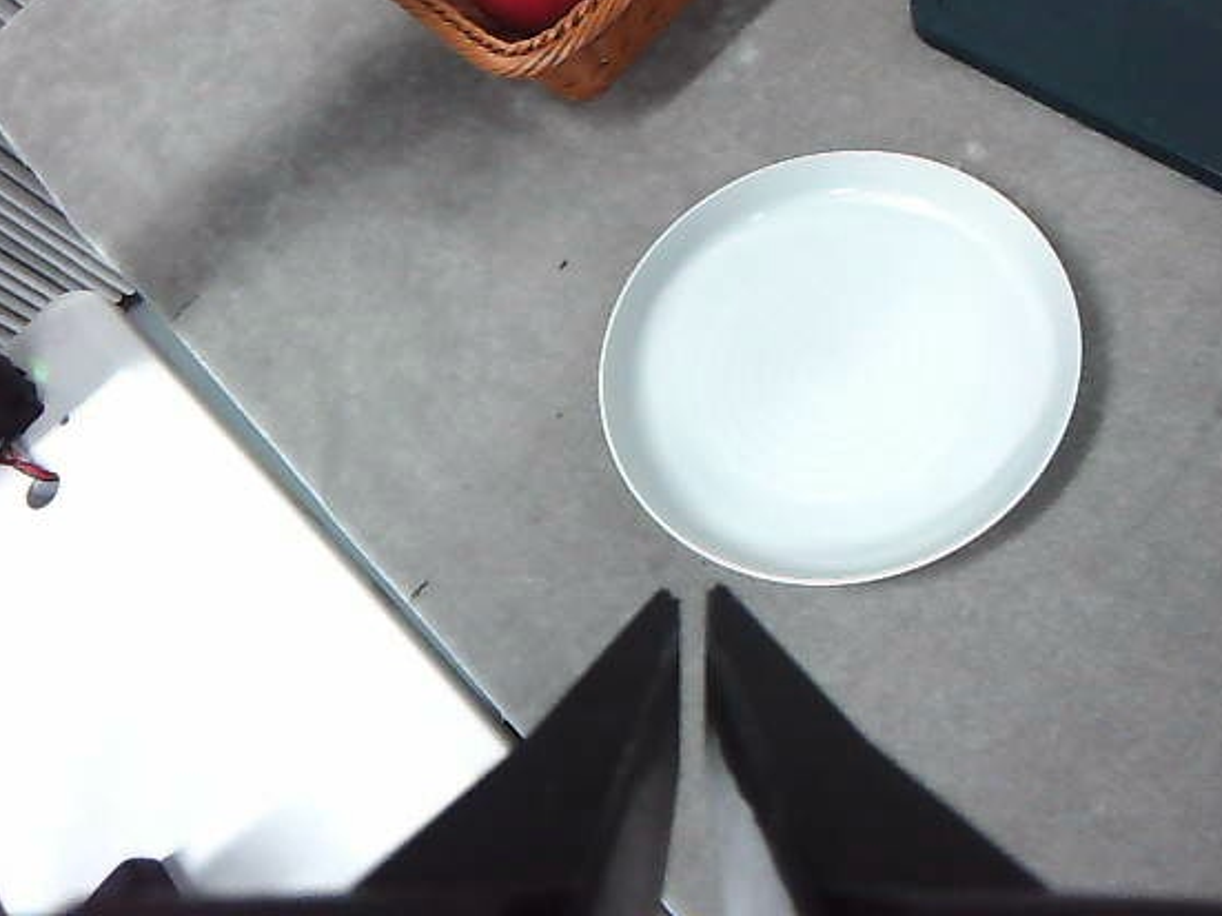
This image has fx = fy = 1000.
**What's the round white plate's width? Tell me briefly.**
Somewhere near 7.2 inches.

